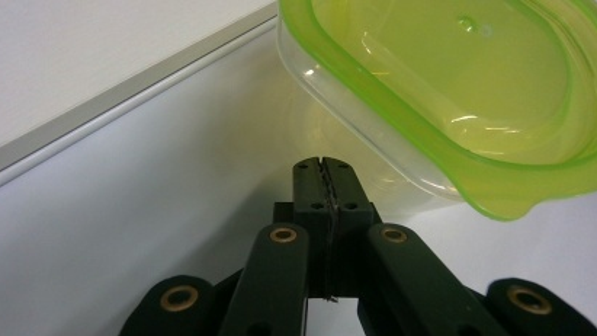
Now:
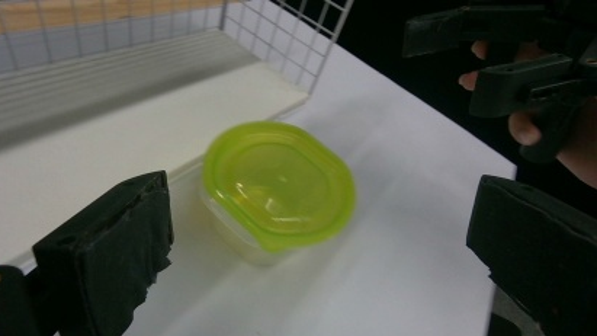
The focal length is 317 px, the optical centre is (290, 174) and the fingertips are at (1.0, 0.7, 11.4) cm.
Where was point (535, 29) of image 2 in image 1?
out of view
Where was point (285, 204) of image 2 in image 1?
[476, 84]
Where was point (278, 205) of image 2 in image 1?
[461, 85]
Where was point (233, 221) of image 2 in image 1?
[364, 117]
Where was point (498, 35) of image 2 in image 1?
out of view
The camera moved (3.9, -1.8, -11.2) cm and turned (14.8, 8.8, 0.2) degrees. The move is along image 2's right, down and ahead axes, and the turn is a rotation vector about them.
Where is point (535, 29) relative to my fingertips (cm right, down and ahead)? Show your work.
Same point in image 1: out of view, so can't triangulate
Estimated depth ≈ 19.4 cm
Right of the camera ≈ 15.2 cm
Down from the camera ≈ -9.0 cm
From the fingertips = (right, down, depth) - fingertips = (15.2, -9.0, 19.4) - (1.0, 0.7, 11.4) = (14.2, -9.7, 8.0) cm
Would the fingertips close on that exact spot? no
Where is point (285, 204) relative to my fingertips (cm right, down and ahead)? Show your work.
Same point in image 1: (476, 84)
Lens distortion: small
Without the rotation = (476, 84) rotated by (-14.8, -8.8, -0.2) degrees = (410, 171)
Shift in x = 410 - 285 = 125 px
Pixels from centre = 410 - 290 = 120 px
Depth = (focal length * move right - pixels from centre * move ahead) / shift = (317 * 3.9 - 120 * (-11.2)) / 125 = (1236.3 - (-1344)) / 125 = 2580.3 / 125 = 20.6 cm
Right of the camera = (x - centre x) * depth / focal length = (285 - 290) * 20.6 / 317 = -0.3 cm
Down from the camera = (y - centre y) * depth / focal length = (204 - 174) * 20.6 / 317 = 1.9 cm
From the fingertips = (right, down, depth) - fingertips = (-0.3, 1.9, 20.6) - (1.0, 0.7, 11.4) = (-1.3, 1.2, 9.2) cm
Would the fingertips close on that exact spot? no
